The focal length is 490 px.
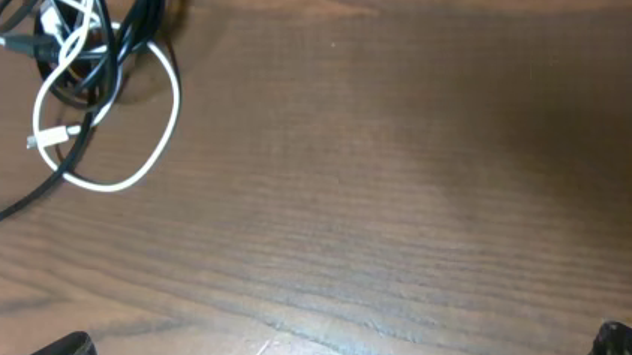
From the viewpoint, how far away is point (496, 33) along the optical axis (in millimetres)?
244

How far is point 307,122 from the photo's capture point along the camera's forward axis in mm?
264

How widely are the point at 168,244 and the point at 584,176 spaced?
0.219m

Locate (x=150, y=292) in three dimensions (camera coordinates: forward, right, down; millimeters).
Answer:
(274, -93, 65)

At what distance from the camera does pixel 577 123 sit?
0.744ft

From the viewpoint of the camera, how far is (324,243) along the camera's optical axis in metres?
0.251

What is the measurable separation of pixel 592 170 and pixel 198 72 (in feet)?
0.706

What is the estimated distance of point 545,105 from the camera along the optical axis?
0.761 feet

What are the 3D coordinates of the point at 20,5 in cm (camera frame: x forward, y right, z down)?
(33.2, -19.5, -11.4)

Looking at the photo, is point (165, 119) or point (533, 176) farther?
point (165, 119)

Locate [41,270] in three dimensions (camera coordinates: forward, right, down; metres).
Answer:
(0.296, -0.166, 0.056)

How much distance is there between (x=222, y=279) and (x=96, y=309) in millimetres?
81

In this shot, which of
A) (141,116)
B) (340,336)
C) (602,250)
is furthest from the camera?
(141,116)

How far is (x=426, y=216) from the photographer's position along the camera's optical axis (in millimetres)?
239

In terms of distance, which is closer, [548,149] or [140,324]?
[548,149]

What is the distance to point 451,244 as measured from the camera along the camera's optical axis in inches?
9.20

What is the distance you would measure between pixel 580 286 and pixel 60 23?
0.315m

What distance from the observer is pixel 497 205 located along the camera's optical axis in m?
0.231

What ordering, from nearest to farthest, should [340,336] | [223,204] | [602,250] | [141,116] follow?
1. [602,250]
2. [340,336]
3. [223,204]
4. [141,116]

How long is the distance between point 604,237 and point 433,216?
0.078m

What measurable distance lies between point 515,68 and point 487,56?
15 mm

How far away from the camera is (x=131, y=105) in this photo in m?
0.296

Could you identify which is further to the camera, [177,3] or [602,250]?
[177,3]
